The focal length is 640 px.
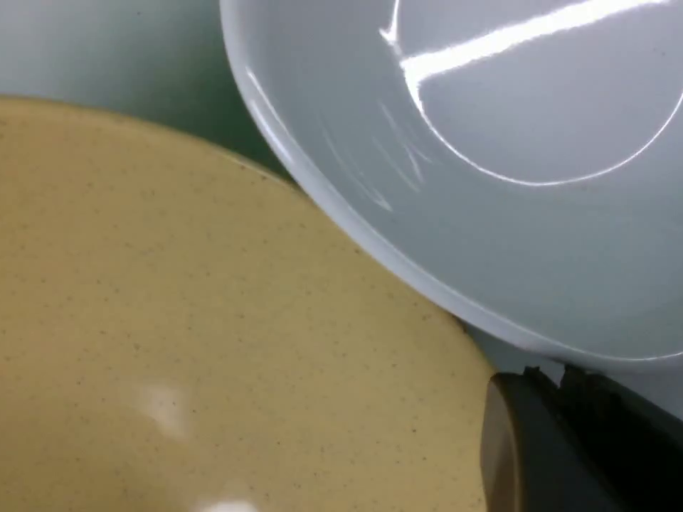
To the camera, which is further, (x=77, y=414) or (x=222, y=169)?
(x=77, y=414)

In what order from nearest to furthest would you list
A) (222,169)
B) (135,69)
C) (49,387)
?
(222,169), (49,387), (135,69)

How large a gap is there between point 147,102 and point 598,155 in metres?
0.154

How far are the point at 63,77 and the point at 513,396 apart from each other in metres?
0.200

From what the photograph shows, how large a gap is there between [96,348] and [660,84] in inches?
6.60

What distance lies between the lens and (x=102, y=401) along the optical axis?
170 mm

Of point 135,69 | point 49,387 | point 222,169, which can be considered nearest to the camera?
point 222,169

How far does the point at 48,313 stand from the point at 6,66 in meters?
0.123

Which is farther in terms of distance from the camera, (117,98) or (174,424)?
(117,98)

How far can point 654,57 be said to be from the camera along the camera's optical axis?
0.600 feet

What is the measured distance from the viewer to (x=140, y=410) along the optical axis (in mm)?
172

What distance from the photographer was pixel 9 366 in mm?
160

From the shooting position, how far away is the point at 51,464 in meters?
0.171

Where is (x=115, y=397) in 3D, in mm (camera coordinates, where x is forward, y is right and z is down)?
(170, -61, 38)

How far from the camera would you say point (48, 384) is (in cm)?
16.5

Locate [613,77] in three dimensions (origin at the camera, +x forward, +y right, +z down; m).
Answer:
(0.183, 0.075, -0.049)

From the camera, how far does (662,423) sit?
0.099m

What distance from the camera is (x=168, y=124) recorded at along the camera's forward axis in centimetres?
23.6

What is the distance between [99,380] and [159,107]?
11.1 cm

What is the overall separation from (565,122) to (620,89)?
0.017 metres

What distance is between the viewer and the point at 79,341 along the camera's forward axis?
0.161 meters

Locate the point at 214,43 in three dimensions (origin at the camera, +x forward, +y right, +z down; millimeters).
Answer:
(235, -47, -78)
